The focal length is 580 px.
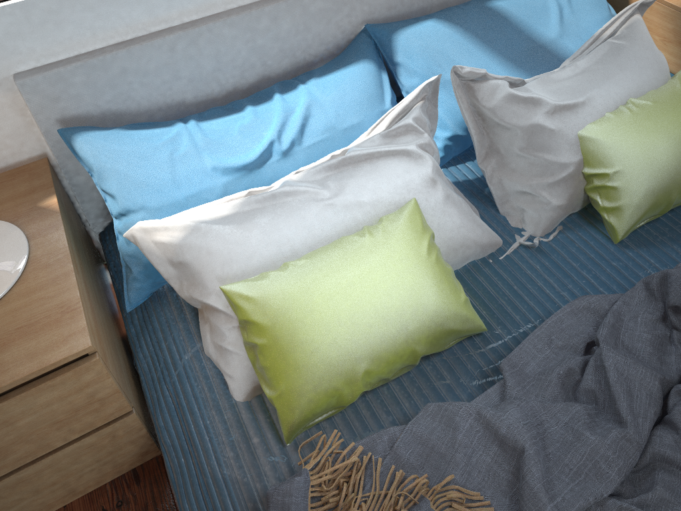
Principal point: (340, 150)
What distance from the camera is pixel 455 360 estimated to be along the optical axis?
3.99ft

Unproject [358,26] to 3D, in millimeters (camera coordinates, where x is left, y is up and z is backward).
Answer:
(-53, 361, -1694)

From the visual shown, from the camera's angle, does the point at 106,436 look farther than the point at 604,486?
Yes

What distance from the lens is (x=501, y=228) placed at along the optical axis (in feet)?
4.83

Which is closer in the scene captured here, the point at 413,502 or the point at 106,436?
the point at 413,502

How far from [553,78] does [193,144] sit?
95cm

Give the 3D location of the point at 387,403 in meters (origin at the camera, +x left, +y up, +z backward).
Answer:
(-0.09, -0.51, -1.16)

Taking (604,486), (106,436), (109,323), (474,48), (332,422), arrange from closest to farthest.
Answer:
(604,486) < (332,422) < (106,436) < (109,323) < (474,48)

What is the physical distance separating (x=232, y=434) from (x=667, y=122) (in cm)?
123

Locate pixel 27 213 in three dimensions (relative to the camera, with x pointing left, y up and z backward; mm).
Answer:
(711, -145, -1319)

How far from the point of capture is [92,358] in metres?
1.08

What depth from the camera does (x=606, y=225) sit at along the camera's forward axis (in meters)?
1.43

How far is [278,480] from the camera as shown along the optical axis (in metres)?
1.06

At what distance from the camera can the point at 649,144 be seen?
1.40 metres

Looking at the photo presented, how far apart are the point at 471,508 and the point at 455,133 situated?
36.7 inches

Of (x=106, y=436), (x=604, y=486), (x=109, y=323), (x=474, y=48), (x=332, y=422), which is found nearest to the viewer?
(x=604, y=486)

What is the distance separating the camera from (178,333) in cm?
132

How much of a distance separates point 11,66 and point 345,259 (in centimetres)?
88

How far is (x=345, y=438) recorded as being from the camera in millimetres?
1114

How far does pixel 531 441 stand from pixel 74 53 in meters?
1.25

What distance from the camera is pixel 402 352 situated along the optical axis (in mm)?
1136

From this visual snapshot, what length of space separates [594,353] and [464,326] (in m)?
0.25

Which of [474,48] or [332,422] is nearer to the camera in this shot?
[332,422]
